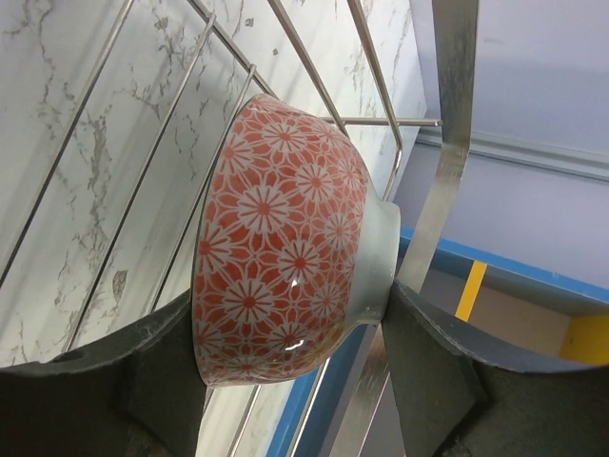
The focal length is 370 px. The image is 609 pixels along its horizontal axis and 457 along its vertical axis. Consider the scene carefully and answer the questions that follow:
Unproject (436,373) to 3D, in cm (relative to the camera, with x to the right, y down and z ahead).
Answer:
(3.0, 3.2, 8.3)

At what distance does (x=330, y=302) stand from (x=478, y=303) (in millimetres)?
477

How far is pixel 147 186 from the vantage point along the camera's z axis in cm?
16.6

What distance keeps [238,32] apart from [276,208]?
5.05 inches

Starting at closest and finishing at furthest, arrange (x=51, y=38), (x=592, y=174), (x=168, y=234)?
1. (x=51, y=38)
2. (x=168, y=234)
3. (x=592, y=174)

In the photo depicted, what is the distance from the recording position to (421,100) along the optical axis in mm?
510

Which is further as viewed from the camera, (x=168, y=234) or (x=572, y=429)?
(x=168, y=234)

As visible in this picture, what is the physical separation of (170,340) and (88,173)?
85 millimetres

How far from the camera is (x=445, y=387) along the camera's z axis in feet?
0.26

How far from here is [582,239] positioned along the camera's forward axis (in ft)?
1.60

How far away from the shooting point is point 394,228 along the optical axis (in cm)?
12.8

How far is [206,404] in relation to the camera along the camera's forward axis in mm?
258

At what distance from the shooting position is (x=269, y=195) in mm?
100

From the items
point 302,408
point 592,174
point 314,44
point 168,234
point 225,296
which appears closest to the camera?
point 225,296

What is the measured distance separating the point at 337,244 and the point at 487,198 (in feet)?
1.68

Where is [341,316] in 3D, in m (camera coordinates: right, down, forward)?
(0.011, 0.026, 0.112)

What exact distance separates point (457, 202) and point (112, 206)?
0.51 meters

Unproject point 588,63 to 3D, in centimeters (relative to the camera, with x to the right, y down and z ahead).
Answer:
(28.0, -16.3, 36.2)

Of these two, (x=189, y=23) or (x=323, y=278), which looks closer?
(x=323, y=278)

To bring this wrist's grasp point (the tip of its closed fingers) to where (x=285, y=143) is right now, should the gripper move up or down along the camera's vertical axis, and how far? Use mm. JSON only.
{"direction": "up", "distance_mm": 46}

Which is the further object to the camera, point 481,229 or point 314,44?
point 481,229

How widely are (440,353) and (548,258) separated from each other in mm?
513

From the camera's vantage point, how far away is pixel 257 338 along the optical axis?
99 millimetres

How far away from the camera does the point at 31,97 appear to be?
0.12 metres

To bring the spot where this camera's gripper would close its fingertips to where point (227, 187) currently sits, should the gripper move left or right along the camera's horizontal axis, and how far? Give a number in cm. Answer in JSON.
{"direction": "left", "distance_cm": 1.8}

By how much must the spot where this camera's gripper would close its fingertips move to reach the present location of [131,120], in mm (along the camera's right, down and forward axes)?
(-67, -65, 1)

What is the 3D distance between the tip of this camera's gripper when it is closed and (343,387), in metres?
0.42
